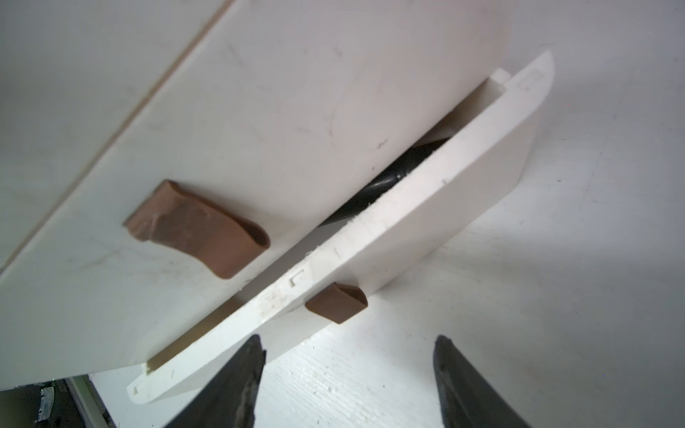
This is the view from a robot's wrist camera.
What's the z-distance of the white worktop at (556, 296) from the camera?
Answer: 12.7 centimeters.
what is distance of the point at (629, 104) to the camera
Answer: 13.7 centimeters.
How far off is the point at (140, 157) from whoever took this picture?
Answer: 6.0 centimeters.
